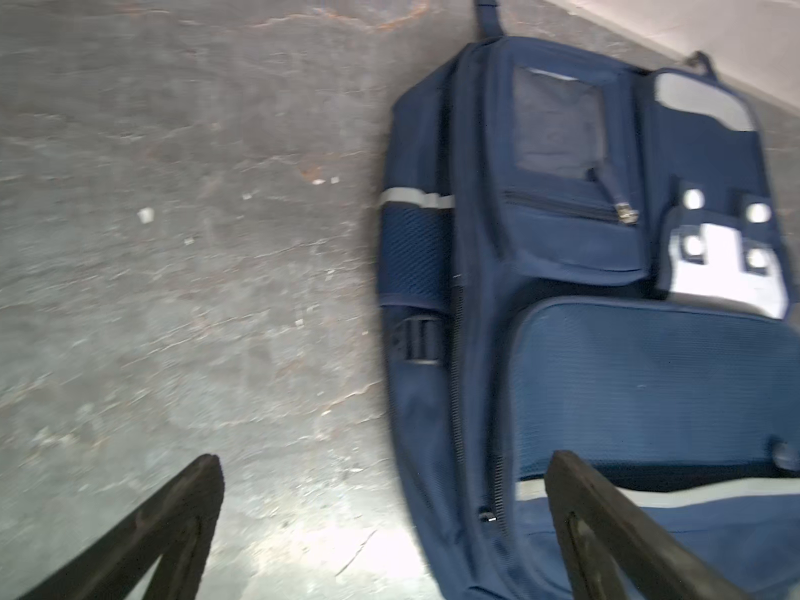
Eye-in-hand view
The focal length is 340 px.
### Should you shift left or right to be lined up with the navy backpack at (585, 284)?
right

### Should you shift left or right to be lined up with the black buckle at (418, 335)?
right

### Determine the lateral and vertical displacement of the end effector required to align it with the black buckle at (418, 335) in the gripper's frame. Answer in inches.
right: 0.9 inches, down: 1.8 inches

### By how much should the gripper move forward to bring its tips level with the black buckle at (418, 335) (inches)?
5.4 inches

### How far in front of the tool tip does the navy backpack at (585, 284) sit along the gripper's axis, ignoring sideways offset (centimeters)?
13.6 centimeters

